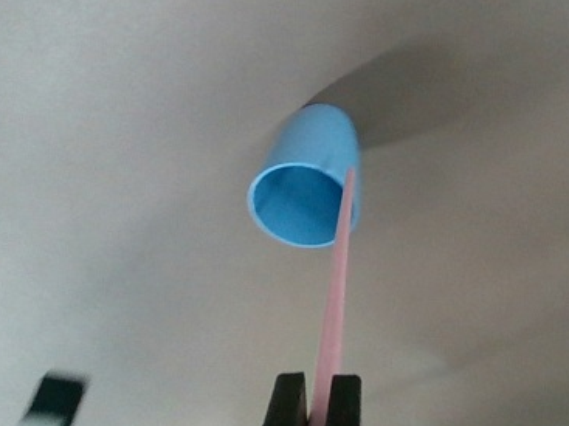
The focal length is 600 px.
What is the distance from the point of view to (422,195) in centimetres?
53.7

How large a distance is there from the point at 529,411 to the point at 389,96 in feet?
1.56

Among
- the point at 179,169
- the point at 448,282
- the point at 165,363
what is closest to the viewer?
the point at 179,169

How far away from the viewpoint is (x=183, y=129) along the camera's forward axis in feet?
1.76

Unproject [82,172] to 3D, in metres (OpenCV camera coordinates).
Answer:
(-0.187, -0.039, 0.588)

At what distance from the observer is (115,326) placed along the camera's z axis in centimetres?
73.8

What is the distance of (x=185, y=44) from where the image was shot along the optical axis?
18.98 inches

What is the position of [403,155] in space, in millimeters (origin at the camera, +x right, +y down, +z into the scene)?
(104, -50, 512)

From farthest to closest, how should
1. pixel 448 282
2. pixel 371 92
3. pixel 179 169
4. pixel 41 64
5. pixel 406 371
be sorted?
pixel 406 371 → pixel 448 282 → pixel 179 169 → pixel 41 64 → pixel 371 92

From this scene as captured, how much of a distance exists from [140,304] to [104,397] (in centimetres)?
21.8

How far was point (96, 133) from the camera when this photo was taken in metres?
0.56

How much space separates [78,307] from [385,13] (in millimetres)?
496

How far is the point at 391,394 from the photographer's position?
74.6cm

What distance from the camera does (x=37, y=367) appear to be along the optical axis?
0.82 metres

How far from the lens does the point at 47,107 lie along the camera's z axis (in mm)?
546

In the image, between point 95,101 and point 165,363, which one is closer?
point 95,101

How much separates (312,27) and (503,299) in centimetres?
34.6

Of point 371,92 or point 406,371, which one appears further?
point 406,371

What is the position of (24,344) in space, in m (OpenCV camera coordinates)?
(-0.320, 0.162, 0.794)

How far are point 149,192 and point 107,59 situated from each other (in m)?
0.14

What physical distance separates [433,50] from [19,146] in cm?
38.6

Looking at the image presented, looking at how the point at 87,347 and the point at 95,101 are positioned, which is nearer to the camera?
the point at 95,101

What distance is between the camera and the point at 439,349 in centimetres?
67.5
